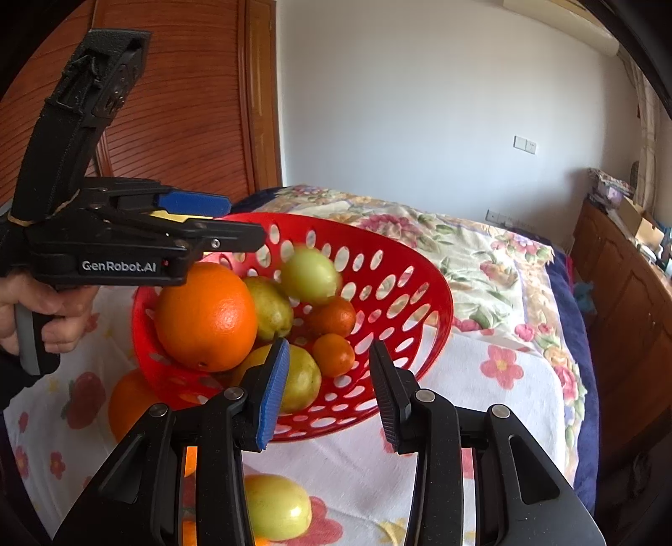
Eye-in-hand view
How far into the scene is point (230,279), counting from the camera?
17.0 cm.

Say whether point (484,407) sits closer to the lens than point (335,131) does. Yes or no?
Yes.

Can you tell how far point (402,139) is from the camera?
163.9 cm.

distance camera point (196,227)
11.3 cm.

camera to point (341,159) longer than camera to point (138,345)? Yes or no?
Yes.

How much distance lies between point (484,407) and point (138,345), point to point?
28.5 cm.

